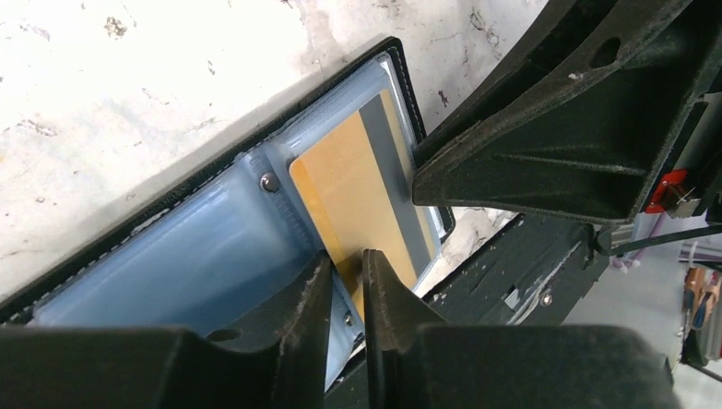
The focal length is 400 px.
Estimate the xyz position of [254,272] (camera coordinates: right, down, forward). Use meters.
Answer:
(-0.035, 0.023, 0.134)

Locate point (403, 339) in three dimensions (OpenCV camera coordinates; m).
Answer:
(0.007, 0.024, 0.070)

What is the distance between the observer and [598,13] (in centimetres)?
13.5

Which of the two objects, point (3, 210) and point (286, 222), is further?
point (286, 222)

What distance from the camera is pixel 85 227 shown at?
0.353 ft

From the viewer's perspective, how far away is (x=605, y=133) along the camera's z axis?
12.9cm

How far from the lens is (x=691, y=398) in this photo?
220.1 centimetres

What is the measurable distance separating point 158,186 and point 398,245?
9.7cm

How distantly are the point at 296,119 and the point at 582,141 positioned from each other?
9.7 centimetres

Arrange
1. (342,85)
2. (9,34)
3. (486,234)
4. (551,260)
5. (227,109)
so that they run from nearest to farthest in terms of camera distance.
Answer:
(9,34), (227,109), (342,85), (486,234), (551,260)

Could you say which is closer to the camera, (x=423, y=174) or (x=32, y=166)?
(x=32, y=166)

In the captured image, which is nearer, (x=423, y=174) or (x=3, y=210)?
(x=3, y=210)

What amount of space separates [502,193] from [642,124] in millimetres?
49

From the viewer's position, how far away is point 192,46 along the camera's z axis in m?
0.118

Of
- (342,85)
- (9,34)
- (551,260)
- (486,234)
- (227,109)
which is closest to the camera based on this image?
(9,34)

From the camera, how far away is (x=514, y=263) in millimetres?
268

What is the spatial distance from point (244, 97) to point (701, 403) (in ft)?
10.064

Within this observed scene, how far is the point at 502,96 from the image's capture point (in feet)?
0.501

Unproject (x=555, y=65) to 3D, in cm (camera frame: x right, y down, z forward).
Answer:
(7.2, -5.2, 14.6)

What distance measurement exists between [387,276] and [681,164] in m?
0.105

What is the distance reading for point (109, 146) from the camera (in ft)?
0.356

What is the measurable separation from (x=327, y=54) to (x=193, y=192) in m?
0.070

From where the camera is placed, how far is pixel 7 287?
99 mm
